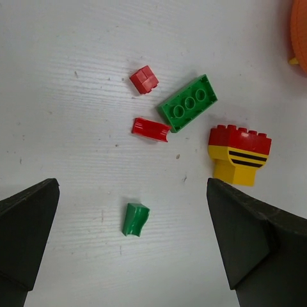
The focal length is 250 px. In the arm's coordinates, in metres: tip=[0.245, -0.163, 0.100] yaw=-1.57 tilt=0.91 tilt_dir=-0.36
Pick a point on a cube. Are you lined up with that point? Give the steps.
Cube: at (144, 79)
Where the gripper would land if it went straight down: (93, 169)
Error right in the picture ≈ 0.045 m
Error up in the picture ≈ 0.083 m
Picture right, in the arm's axes = (cos(yaw), sin(yaw)) = (cos(-1.57), sin(-1.57)) = (0.001, -1.000)
Picture up, in the arm's axes = (-sin(yaw), cos(yaw)) = (1.000, 0.001)
Move = error right * picture right + error up * picture up = 0.045 * (0.001, -1.000) + 0.083 * (1.000, 0.001) = (0.083, -0.045) m
New position = tip + move = (0.245, -0.163) + (0.083, -0.045) = (0.328, -0.208) m
Length of the move = sqrt(0.083^2 + (-0.045)^2) = 0.094 m
Lined up (within 0.02 m)? 0.094 >= 0.02, so no
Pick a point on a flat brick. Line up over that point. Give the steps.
Flat brick: at (188, 103)
Where the gripper would land if it went straight down: (93, 169)
Error right in the picture ≈ 0.097 m
Error up in the picture ≈ 0.065 m
Picture right, in the arm's axes = (cos(yaw), sin(yaw)) = (cos(-1.57), sin(-1.57)) = (0.001, -1.000)
Picture up, in the arm's axes = (-sin(yaw), cos(yaw)) = (1.000, 0.001)
Move = error right * picture right + error up * picture up = 0.097 * (0.001, -1.000) + 0.065 * (1.000, 0.001) = (0.065, -0.097) m
New position = tip + move = (0.245, -0.163) + (0.065, -0.097) = (0.310, -0.260) m
Length of the move = sqrt(0.065^2 + (-0.097)^2) = 0.117 m
Lined up already (within 0.02 m)? 0.117 >= 0.02, so no
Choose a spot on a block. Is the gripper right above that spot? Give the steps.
Block: at (239, 153)
Where the gripper would land if it went straight down: (93, 169)
Error right in the picture ≈ 0.150 m
Error up in the picture ≈ 0.012 m
Picture right, in the arm's axes = (cos(yaw), sin(yaw)) = (cos(-1.57), sin(-1.57)) = (0.001, -1.000)
Picture up, in the arm's axes = (-sin(yaw), cos(yaw)) = (1.000, 0.001)
Move = error right * picture right + error up * picture up = 0.150 * (0.001, -1.000) + 0.012 * (1.000, 0.001) = (0.012, -0.150) m
New position = tip + move = (0.245, -0.163) + (0.012, -0.150) = (0.257, -0.313) m
Length of the move = sqrt(0.012^2 + (-0.150)^2) = 0.150 m
Lined up (within 0.02 m)? 0.150 >= 0.02, so no
